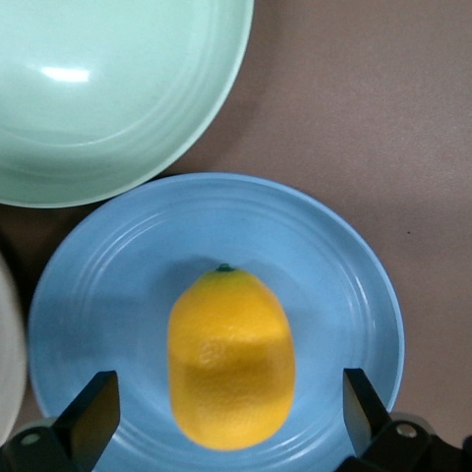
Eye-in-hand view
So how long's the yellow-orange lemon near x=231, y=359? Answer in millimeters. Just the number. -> 80
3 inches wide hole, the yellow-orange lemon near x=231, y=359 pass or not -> yes
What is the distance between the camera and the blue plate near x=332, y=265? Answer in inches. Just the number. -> 8.0
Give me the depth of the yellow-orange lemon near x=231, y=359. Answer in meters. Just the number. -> 0.161
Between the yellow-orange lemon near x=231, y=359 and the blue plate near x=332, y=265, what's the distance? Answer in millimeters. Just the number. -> 76
